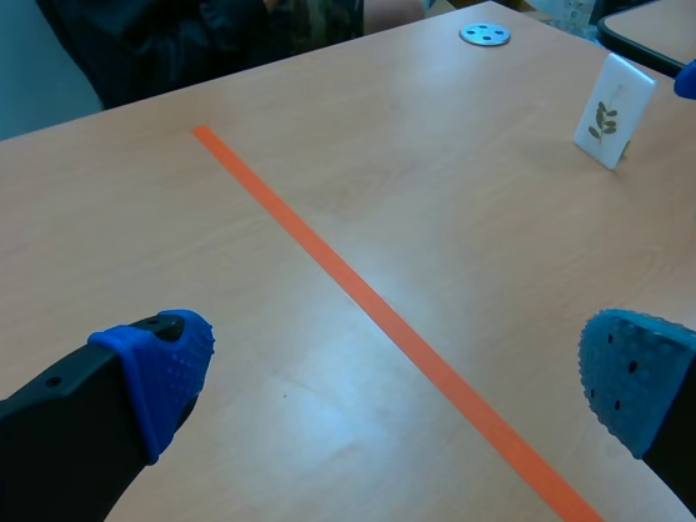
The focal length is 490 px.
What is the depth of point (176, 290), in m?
0.384
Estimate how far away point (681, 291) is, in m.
0.396
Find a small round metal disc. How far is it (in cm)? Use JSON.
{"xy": [484, 35], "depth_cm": 66.3}
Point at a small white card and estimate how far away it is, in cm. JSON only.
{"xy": [610, 111], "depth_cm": 48.9}
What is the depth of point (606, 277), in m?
0.403
